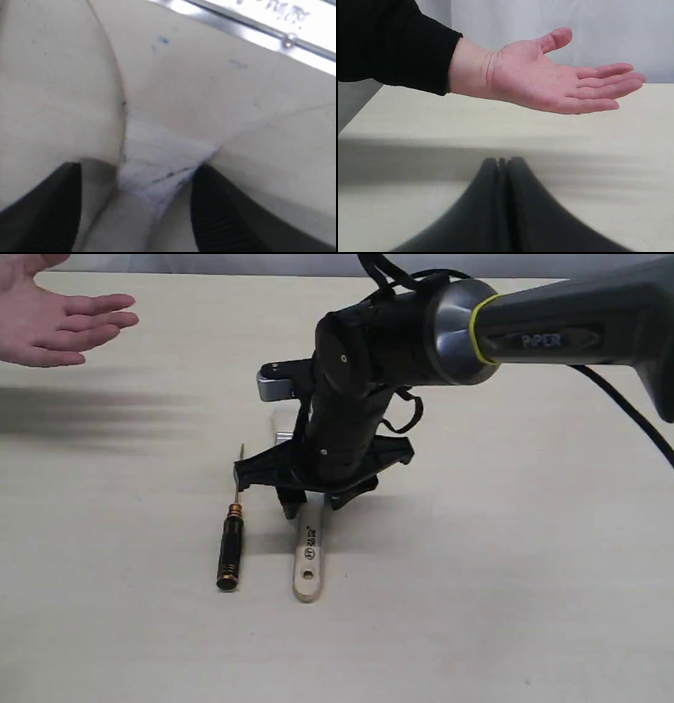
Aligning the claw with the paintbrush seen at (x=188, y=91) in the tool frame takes 0.7 inches to the right and 1.5 inches up.
